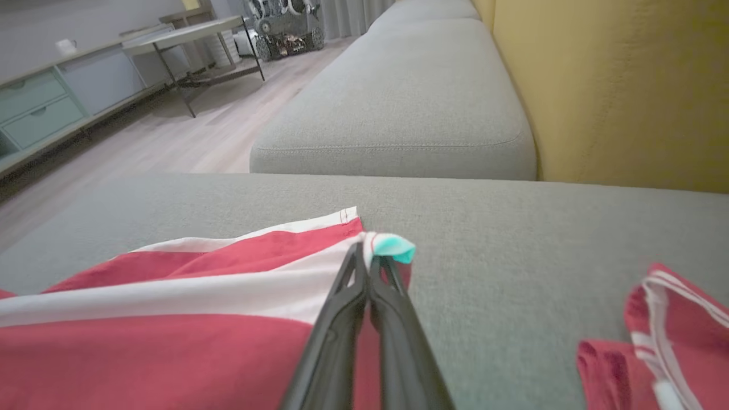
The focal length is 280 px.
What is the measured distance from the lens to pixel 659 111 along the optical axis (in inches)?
12.16

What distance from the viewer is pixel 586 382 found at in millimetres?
149

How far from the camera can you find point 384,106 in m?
0.543

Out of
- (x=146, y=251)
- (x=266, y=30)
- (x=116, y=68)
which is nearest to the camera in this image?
(x=146, y=251)

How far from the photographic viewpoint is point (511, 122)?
481 millimetres

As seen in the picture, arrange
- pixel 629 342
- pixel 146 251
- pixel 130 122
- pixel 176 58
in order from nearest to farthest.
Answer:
pixel 629 342, pixel 146 251, pixel 130 122, pixel 176 58

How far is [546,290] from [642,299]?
0.052 meters

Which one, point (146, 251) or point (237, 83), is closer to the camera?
point (146, 251)

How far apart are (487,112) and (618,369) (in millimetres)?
460

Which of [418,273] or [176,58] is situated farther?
[176,58]

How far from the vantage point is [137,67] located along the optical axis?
78.45 inches

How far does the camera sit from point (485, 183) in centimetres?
32.9

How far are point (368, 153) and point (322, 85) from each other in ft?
1.067

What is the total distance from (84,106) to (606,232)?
258.2cm

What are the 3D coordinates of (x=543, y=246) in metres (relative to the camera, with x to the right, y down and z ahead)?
(0.146, 0.015, 0.229)

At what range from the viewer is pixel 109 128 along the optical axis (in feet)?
6.698

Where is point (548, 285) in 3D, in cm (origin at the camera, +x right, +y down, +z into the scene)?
(13.2, 4.1, 20.0)

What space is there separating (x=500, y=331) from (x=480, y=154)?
0.351 metres

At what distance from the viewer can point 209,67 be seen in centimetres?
295.2

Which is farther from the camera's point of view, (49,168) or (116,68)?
(116,68)

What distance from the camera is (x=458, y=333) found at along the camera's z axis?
0.182 metres

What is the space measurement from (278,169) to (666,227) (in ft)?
1.818

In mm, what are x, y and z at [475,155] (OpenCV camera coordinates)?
(181, -119, 460)
